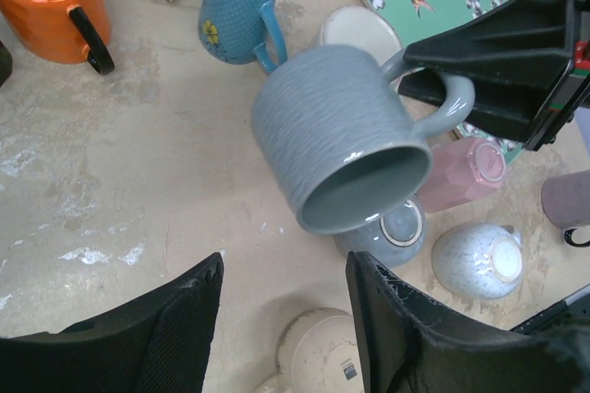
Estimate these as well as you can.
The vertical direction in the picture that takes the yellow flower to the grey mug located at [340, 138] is down.
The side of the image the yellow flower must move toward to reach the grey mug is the right.
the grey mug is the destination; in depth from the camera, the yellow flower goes closer
